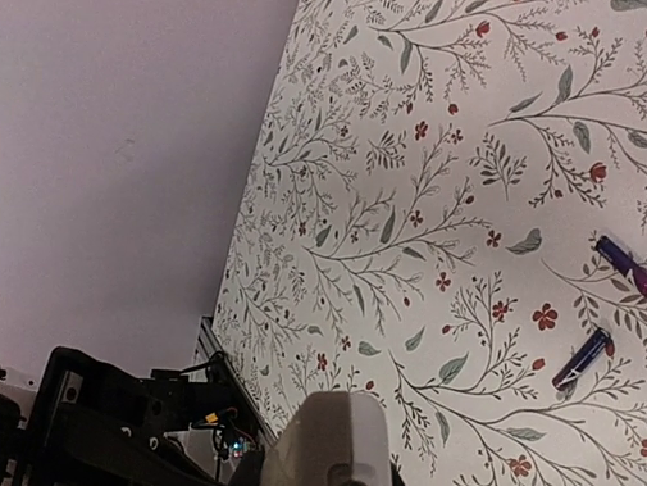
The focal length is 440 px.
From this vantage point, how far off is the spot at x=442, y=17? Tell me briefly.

About 360 mm from the camera.

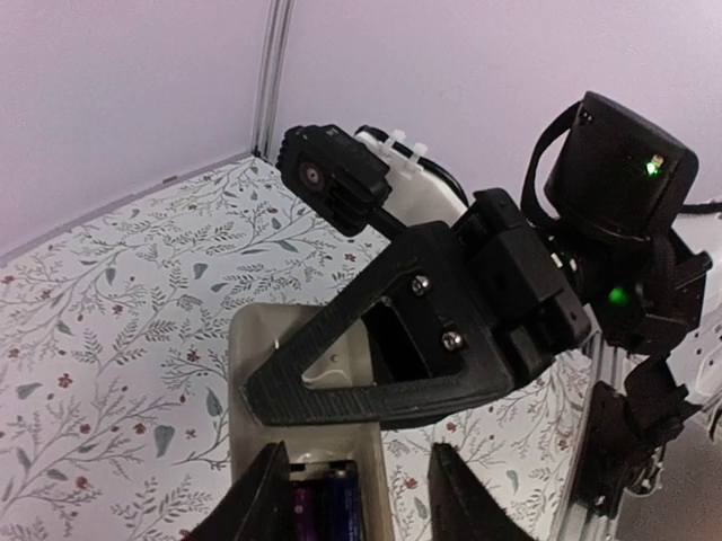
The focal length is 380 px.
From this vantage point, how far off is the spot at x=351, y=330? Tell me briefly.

About 129 mm from the camera.

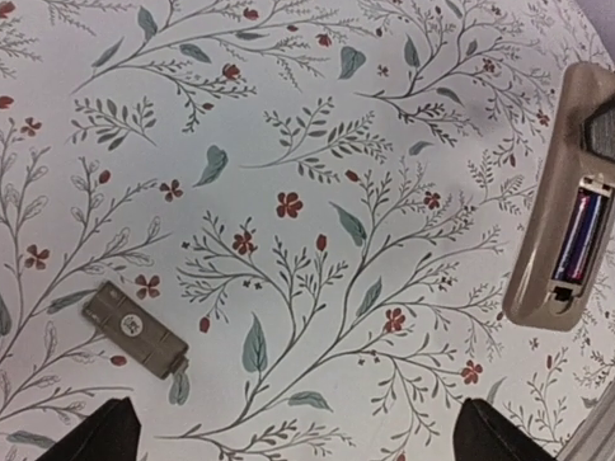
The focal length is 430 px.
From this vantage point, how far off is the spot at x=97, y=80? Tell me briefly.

About 227 mm from the camera.

